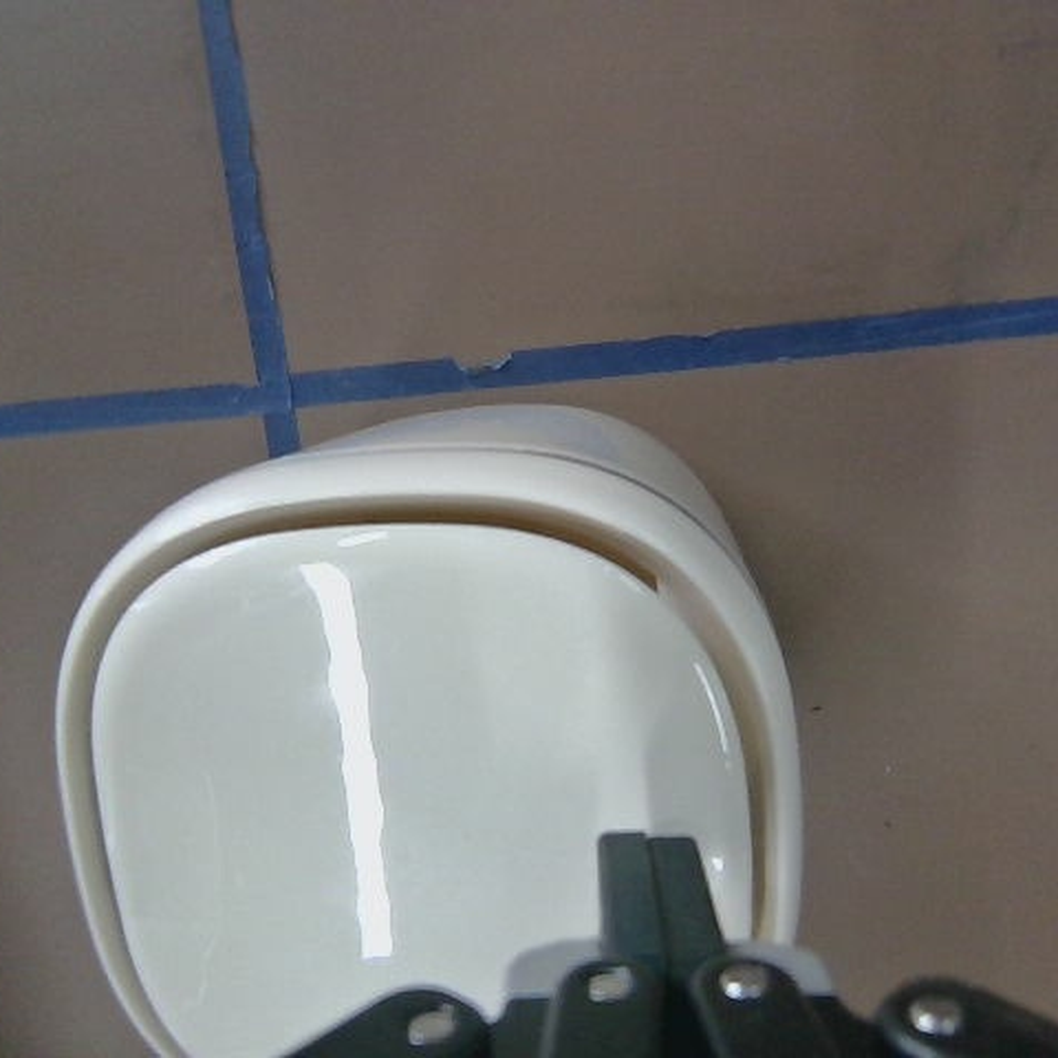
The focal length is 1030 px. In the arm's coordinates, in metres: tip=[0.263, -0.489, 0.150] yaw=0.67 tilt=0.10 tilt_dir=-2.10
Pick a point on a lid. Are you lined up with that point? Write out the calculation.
Lid: pixel (415, 772)
Spot straight below the gripper: (657, 652)
Gap right in the picture ≈ -0.037 m
Gap up in the picture ≈ 0.018 m, after correcting for the viewing angle (in raw pixels, the point is below the landing spot)
Picture right, in the arm's axes = (cos(yaw), sin(yaw)) = (cos(0.67), sin(0.67)) = (0.784, 0.621)
Picture up, in the arm's axes = (-sin(yaw), cos(yaw)) = (-0.621, 0.784)
Move = gap right × picture right + gap up × picture up = -0.037 × (0.784, 0.621) + 0.018 × (-0.621, 0.784) = (-0.040, -0.009) m
Target = tip + move = (0.263, -0.489) + (-0.040, -0.009) = (0.223, -0.498) m
Distance to move = √((-0.040)² + (-0.009)²) = 0.041 m
Lined up (within 0.02 m)? 0.041 ≥ 0.02, so no
